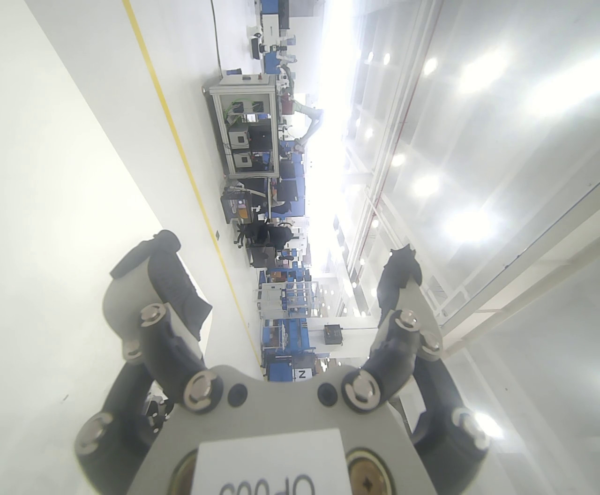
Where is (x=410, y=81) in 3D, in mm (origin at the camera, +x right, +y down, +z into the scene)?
(3493, -4720, 5997)

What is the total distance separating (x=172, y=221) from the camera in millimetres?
1863

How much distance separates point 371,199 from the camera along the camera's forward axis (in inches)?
318.48

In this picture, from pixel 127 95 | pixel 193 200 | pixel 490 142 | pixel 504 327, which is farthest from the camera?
pixel 504 327

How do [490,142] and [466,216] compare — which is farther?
[466,216]

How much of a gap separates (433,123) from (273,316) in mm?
7179

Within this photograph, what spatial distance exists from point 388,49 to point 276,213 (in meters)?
6.86

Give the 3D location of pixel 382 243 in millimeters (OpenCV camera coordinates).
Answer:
(3601, -76, 7987)

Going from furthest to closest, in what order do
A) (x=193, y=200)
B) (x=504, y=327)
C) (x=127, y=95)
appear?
(x=504, y=327) → (x=193, y=200) → (x=127, y=95)

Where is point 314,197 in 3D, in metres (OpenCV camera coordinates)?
(0.932, -1.742, 7.430)

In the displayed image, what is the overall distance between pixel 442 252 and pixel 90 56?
729.7 cm

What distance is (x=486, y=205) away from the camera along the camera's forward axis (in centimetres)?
465.7

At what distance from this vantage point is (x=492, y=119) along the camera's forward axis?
14.149 ft

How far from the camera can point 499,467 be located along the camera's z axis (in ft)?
17.01

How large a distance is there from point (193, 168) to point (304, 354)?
6919mm

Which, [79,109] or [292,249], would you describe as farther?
[292,249]

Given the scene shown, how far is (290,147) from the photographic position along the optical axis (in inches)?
145.90

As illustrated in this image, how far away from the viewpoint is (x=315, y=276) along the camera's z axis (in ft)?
26.91

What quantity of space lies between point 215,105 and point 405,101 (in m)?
6.25

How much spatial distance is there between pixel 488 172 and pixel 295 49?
662.2 cm

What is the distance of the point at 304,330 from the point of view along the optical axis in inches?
293.88

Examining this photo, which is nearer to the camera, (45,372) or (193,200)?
(45,372)

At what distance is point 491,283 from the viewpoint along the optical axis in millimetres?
4487
